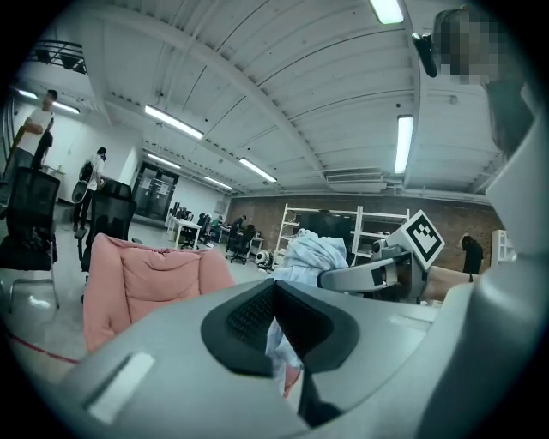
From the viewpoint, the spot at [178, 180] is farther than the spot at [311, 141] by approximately 2.0 metres.
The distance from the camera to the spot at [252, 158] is 3.4 metres.
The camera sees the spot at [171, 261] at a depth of 0.5 metres.
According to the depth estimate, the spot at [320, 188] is 4.1 metres from the camera.
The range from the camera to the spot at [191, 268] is 0.6 metres.
